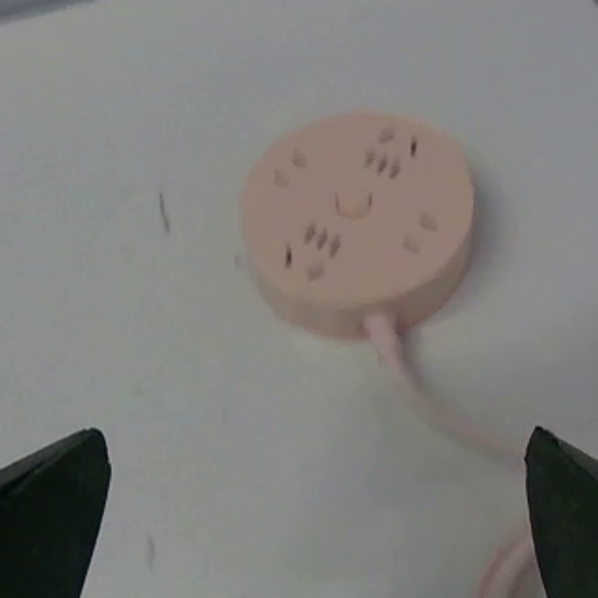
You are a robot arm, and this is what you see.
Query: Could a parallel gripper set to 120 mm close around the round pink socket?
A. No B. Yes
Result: B
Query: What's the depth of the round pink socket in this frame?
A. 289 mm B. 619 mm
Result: A
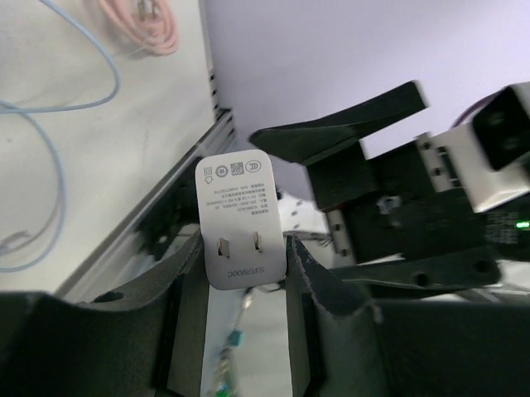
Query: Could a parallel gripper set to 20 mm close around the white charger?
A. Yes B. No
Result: B
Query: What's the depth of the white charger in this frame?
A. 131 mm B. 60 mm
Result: A
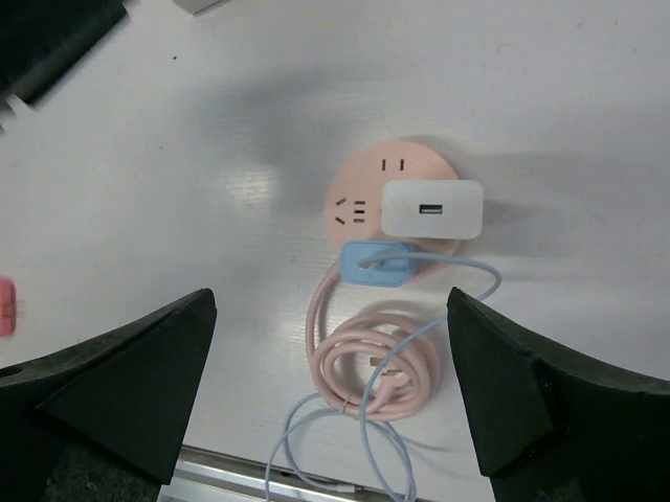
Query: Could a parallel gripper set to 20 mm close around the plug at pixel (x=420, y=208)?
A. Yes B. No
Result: B
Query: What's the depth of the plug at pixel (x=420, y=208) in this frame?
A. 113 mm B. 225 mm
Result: B
